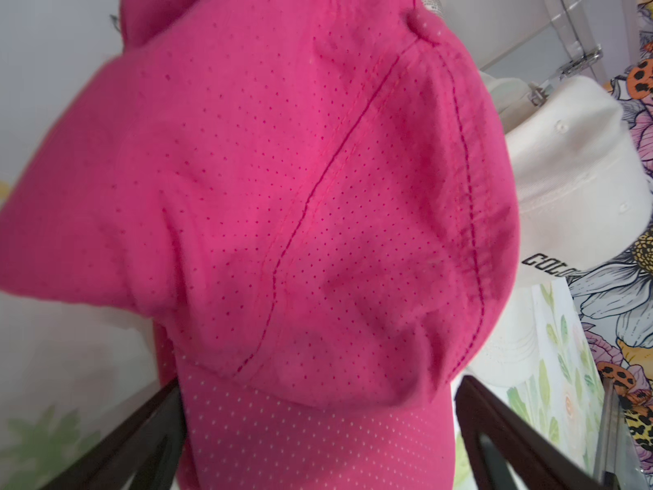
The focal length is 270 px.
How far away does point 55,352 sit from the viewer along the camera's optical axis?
9.0cm

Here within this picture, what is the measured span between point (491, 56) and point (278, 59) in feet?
1.032

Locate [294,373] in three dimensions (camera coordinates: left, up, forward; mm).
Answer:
(11, -40, 92)

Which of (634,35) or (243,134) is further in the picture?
(634,35)

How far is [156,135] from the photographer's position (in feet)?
0.212

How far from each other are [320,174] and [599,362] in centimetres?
74.1

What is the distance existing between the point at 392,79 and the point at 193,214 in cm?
6.7

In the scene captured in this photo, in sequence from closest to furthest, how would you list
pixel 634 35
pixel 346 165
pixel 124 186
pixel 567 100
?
pixel 124 186 → pixel 346 165 → pixel 567 100 → pixel 634 35

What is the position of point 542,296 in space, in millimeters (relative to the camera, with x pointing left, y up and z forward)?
(-309, -69, 395)

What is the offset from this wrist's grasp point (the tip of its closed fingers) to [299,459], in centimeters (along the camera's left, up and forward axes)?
(1.0, -2.4, 0.3)

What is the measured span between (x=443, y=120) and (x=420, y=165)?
0.043 ft

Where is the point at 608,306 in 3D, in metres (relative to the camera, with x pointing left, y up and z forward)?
(-0.529, -0.106, 0.516)

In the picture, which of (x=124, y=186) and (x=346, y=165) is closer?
(x=124, y=186)

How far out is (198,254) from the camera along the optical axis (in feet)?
0.246

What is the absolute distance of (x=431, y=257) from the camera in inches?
3.54

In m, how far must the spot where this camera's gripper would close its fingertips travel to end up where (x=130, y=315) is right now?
0.077

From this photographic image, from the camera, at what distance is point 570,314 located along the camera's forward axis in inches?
18.16

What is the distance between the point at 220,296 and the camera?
0.265 feet

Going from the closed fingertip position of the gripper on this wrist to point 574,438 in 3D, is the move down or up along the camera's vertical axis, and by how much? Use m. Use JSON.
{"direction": "down", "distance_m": 0.178}

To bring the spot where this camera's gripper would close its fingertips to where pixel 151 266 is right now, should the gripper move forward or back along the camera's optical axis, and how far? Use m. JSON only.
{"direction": "back", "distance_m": 0.024}

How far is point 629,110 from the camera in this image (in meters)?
0.449

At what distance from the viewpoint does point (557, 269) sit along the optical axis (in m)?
0.205

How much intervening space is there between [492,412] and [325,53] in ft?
0.352

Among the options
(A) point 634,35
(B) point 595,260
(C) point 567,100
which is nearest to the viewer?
(C) point 567,100

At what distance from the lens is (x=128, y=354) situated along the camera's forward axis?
101mm

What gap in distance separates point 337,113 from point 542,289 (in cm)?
45.6

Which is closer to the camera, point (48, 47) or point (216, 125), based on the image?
point (216, 125)
